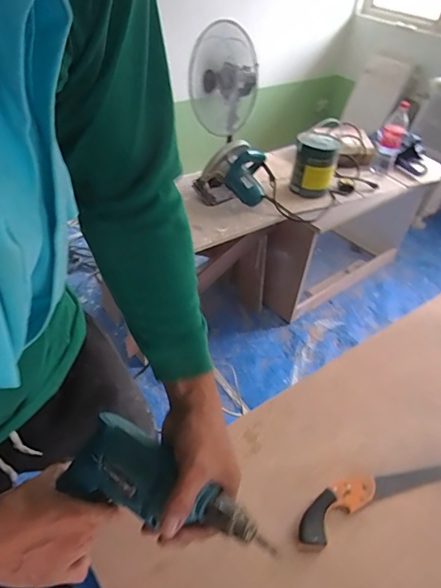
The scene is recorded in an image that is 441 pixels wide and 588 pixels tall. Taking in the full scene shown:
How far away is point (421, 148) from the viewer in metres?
2.128

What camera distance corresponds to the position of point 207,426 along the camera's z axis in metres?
0.433

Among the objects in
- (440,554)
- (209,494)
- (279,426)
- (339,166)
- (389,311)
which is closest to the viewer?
(209,494)

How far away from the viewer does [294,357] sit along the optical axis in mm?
1786

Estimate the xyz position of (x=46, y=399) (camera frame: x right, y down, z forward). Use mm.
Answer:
(-214, 129, 523)

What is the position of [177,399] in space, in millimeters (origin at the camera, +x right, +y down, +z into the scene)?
(-47, 115, 468)

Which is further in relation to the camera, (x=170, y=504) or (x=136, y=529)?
(x=136, y=529)

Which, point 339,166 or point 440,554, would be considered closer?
point 440,554

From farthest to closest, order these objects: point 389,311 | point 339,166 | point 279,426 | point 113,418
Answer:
1. point 389,311
2. point 339,166
3. point 279,426
4. point 113,418

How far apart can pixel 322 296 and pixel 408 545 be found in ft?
5.054

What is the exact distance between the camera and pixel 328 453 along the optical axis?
76.8 centimetres

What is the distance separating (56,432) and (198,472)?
240 mm

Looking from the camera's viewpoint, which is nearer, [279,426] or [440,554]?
[440,554]

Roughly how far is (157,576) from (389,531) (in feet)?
1.184

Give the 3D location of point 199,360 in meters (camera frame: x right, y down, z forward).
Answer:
(-0.022, 0.069, 0.448)

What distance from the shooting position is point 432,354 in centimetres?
100.8

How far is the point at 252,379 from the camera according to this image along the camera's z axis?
1.699m

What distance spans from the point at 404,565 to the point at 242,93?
1.949m

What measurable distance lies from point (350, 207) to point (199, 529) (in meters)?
1.598

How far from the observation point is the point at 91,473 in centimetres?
47.7

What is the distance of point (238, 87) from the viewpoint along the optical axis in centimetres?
202.6

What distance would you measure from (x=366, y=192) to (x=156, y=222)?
1562mm

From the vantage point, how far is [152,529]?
42.7cm
